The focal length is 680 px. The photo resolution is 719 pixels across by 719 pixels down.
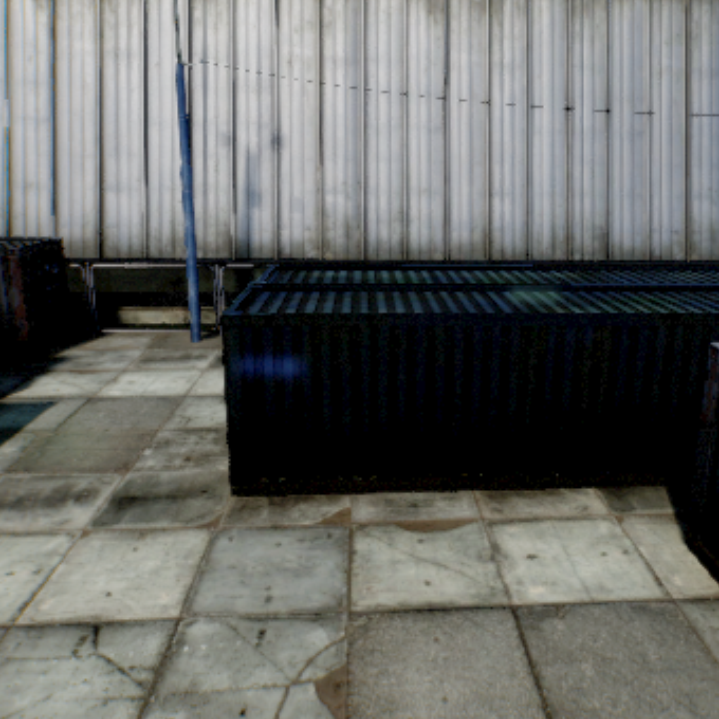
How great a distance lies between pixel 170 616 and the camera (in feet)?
27.7

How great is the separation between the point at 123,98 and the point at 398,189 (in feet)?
31.4

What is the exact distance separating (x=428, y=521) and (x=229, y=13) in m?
19.5

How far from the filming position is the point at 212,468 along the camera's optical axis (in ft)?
40.4

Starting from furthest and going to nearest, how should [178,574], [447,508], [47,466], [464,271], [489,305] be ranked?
[464,271] > [47,466] > [489,305] > [447,508] > [178,574]

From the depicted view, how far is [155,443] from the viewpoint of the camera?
13.5 m

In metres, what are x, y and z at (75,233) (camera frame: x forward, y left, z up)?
(23.18, 9.28, 4.24)

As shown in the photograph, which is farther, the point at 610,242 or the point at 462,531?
the point at 610,242

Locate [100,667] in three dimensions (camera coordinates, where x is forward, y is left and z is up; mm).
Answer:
(7695, 2711, -3253)

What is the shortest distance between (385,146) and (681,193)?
35.0 ft

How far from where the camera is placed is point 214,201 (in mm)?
23071

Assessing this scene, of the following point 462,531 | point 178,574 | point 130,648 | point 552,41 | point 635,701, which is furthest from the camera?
point 552,41

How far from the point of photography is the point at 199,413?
14930 millimetres

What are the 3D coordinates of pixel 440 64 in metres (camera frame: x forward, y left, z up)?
(22.71, -2.88, 10.24)

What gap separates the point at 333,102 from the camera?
74.9 ft

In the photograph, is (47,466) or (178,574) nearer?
(178,574)

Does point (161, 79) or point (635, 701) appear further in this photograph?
point (161, 79)

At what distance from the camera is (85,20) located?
74.6 feet

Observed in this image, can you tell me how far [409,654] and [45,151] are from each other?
21382mm

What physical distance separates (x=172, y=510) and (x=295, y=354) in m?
3.06

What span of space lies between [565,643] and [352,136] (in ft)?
62.0

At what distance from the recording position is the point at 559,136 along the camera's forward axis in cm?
2282

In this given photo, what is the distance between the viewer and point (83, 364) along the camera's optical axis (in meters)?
18.5
